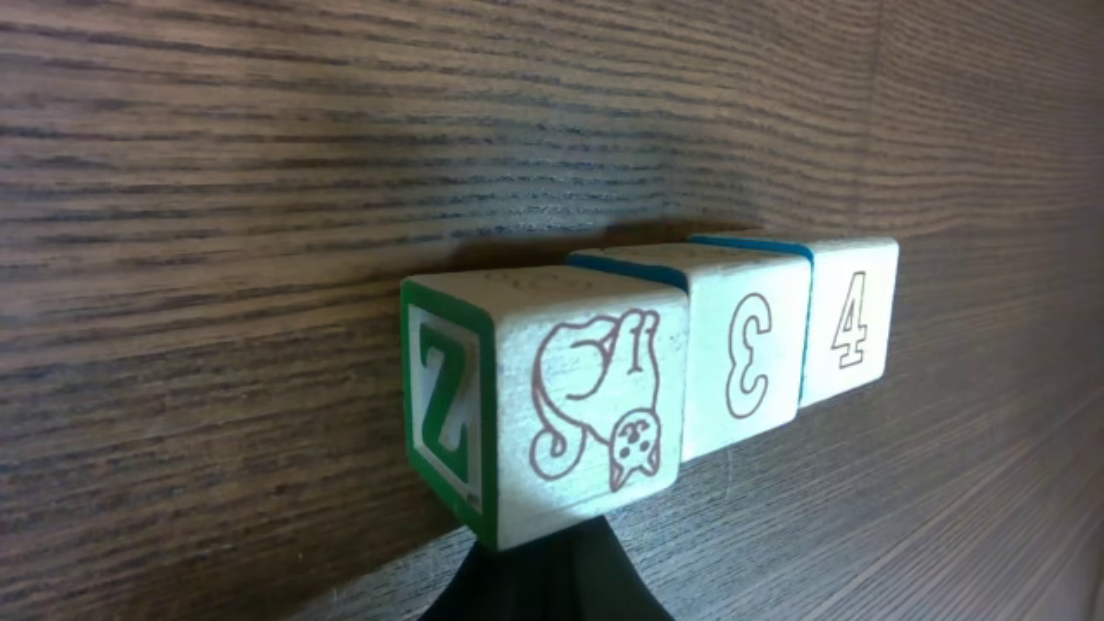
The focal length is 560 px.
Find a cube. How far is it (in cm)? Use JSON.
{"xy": [545, 345], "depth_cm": 6.3}
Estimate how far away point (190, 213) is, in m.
0.068
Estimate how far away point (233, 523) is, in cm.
7.7
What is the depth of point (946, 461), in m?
0.226
